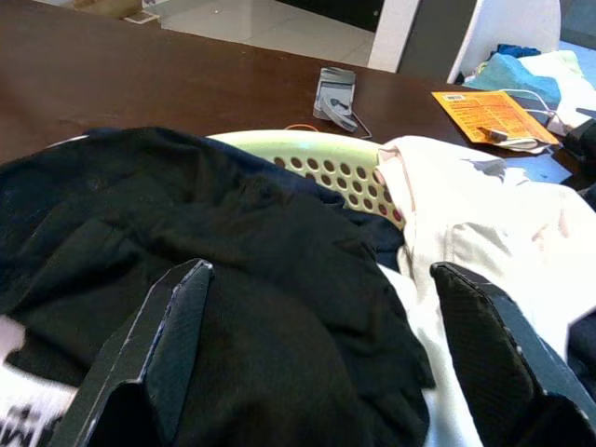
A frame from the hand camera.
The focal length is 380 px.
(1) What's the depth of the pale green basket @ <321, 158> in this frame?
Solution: Around 291 mm.
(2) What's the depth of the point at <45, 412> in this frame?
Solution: Around 116 mm.
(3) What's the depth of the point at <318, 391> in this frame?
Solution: Around 89 mm.
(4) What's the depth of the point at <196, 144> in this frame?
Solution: Around 207 mm.
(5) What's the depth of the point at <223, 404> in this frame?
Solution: Around 88 mm.
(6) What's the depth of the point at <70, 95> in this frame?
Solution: Around 487 mm.
